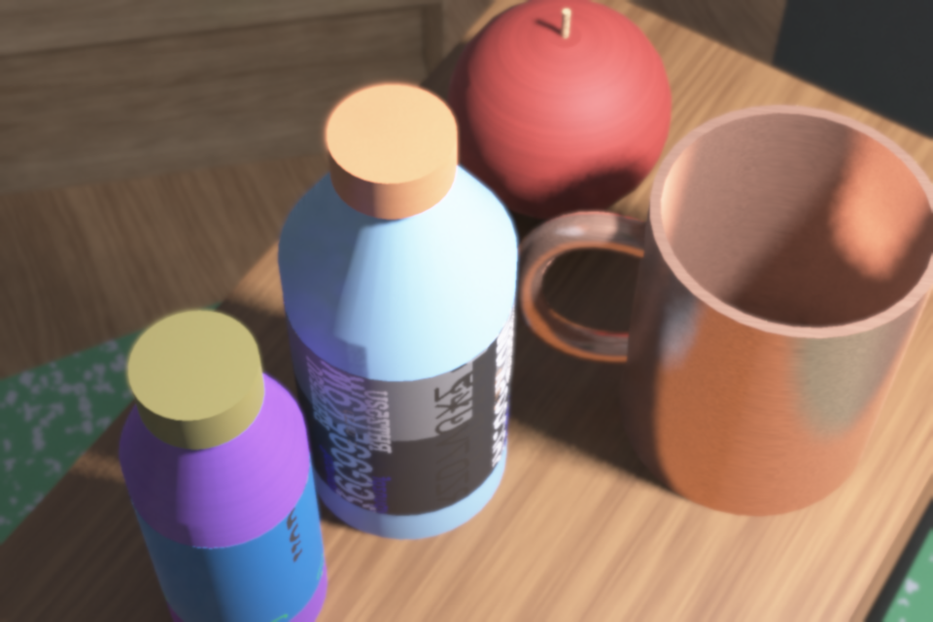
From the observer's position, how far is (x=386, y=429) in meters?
0.42

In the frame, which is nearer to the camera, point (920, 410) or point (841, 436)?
point (841, 436)

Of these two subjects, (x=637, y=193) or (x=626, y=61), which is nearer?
(x=626, y=61)

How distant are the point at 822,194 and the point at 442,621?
0.16 metres

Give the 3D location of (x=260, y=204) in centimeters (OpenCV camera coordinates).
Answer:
(-28.8, -14.9, 227.0)

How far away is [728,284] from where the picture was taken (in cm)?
51.0

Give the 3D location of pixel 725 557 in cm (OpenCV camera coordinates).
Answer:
(7.6, 7.2, 47.3)

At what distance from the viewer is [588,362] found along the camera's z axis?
51.1 cm

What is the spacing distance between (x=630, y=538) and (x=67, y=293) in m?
1.80

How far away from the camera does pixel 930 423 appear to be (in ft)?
1.64

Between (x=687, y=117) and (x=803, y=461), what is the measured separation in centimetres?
16.0

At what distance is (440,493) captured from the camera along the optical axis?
17.94 inches

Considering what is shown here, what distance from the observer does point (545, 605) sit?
1.521 ft

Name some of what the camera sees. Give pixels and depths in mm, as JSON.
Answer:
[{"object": "bottle", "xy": [221, 476], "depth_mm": 380}]

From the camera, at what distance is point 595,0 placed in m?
0.60

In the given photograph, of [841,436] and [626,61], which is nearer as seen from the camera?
[841,436]

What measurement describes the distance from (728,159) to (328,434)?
0.447 feet

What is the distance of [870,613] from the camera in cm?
80.7
